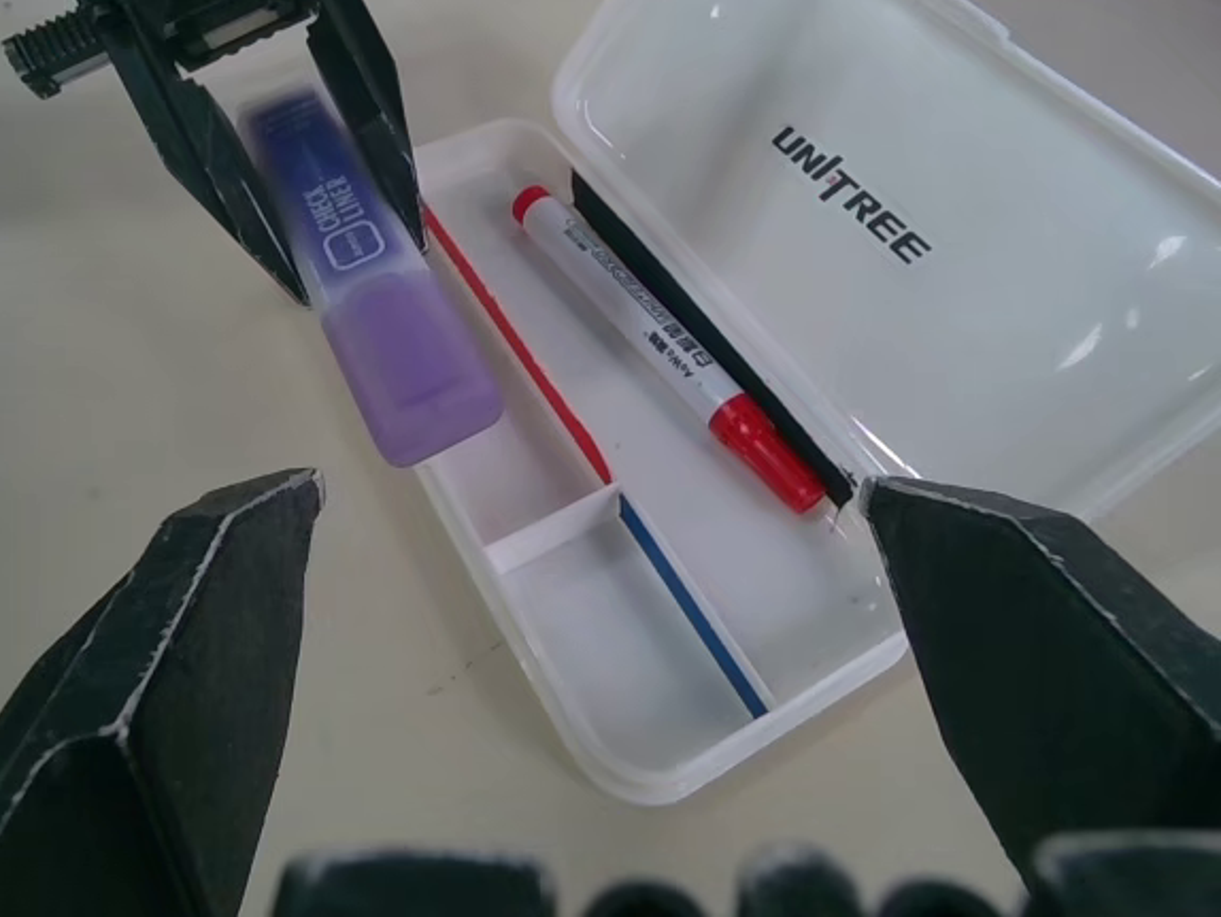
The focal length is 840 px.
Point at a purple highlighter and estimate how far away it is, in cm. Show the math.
Position in the image: (415, 369)
Edge pixels: (314, 297), (415, 247)
Apparent size = sqrt((415 - 314)^2 + (297 - 247)^2) = 113 px
Actual size ≈ 2.3 cm
Depth = focal length * actual size / apparent size = 840 * 2.3 / 113 = 17.1 cm
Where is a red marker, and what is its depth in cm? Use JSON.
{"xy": [679, 358], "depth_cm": 22.2}
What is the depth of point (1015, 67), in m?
0.19
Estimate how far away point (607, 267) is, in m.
0.24
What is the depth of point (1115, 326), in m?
0.17
